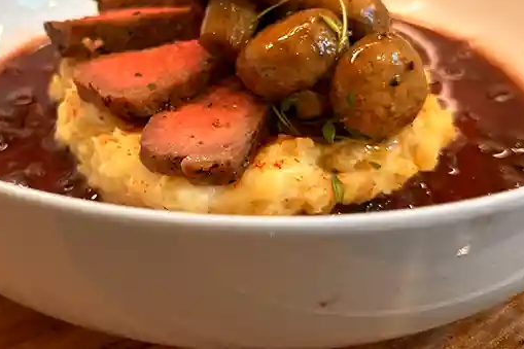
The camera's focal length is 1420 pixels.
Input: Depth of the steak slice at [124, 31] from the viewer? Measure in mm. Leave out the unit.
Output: 439
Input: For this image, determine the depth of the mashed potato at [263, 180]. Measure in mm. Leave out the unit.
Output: 370
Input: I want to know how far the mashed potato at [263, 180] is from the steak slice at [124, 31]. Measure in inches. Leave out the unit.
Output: 3.5
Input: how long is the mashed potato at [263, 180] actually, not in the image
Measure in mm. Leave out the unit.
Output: 102
